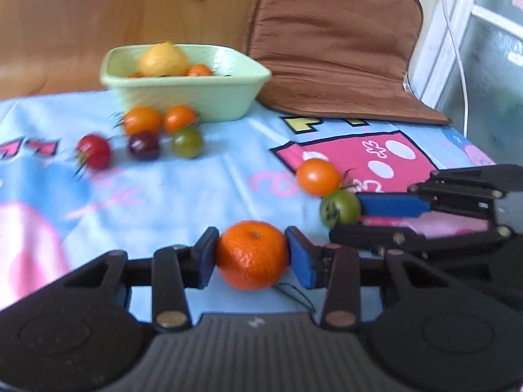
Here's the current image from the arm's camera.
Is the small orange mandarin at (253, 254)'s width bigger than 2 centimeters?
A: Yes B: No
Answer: A
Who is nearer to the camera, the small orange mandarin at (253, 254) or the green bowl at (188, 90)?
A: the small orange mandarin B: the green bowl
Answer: A
